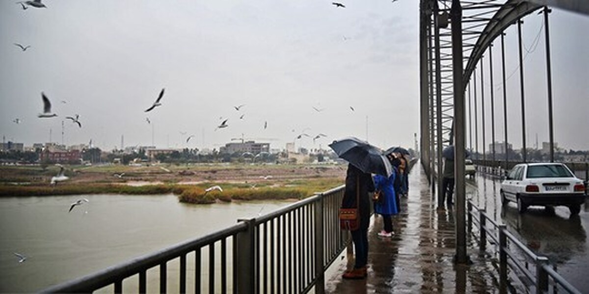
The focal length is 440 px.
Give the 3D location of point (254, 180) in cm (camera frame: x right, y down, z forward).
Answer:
(-335, 277, 3712)

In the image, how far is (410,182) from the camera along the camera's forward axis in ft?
76.1

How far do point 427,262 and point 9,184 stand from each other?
8919mm

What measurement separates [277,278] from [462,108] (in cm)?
422

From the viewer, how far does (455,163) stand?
21.1 feet

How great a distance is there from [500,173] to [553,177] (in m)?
21.1

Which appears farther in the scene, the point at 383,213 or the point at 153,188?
the point at 153,188

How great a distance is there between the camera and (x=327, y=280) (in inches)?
210

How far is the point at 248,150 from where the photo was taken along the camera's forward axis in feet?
76.2

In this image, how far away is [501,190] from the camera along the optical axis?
15039 mm

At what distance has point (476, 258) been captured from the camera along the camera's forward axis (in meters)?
6.39

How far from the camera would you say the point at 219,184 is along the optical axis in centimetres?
3500

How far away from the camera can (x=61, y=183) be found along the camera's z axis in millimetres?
17469

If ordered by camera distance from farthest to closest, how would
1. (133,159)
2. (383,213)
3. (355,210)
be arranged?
1. (133,159)
2. (383,213)
3. (355,210)

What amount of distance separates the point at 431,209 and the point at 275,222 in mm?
9635

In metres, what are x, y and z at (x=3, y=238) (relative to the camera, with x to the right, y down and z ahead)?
(-6.21, 1.97, 9.47)

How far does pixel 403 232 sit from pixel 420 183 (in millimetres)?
15413

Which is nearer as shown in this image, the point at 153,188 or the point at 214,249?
the point at 214,249

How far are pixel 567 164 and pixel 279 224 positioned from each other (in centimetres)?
2557

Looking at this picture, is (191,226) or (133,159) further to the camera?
(191,226)

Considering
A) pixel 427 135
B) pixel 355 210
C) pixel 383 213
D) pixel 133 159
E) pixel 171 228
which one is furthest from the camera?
pixel 171 228

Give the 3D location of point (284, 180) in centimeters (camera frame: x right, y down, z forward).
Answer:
(-72, 251, 3353)

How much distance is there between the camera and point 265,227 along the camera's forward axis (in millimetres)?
3264
